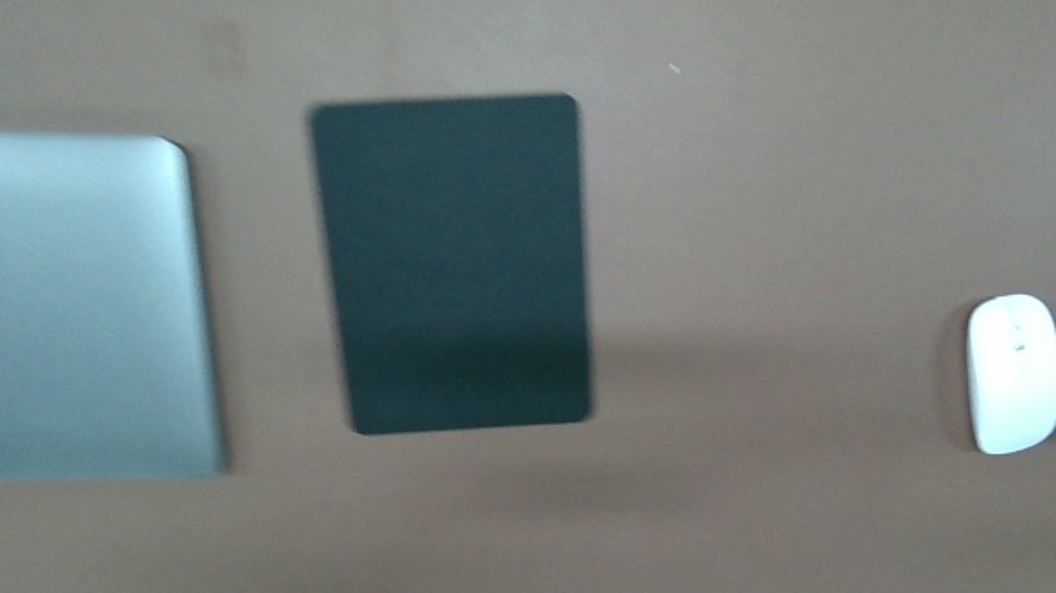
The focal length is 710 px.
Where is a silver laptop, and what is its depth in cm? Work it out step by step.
Position in the image: (107, 379)
Edges: (112, 136), (112, 476)
Size in the image = 476 - 136 = 340 px
True size ≈ 21.4 cm
Distance = focal length × true size / size in the image = 710 × 21.4 / 340 = 44.7 cm
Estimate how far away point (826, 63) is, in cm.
43.5
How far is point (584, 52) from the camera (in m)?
0.42
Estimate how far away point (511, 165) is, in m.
0.44
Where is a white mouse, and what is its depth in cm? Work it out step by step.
Position in the image: (1014, 350)
Edges: (1015, 295), (1015, 451)
Size in the image = 451 - 295 = 156 px
True size ≈ 11.0 cm
Distance = focal length × true size / size in the image = 710 × 11.0 / 156 = 50.1 cm
